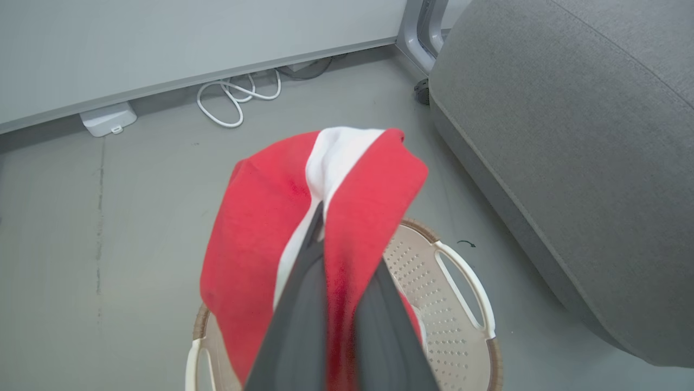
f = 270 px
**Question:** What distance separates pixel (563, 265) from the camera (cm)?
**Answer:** 35.7 cm

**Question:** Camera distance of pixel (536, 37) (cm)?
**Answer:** 32.1 cm

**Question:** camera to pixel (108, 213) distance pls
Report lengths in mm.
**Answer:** 459 mm

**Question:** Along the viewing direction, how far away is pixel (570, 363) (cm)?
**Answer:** 40.4 cm

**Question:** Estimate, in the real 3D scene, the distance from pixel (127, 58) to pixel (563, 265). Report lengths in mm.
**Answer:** 780 mm

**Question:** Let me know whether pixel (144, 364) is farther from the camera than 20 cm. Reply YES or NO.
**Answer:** YES

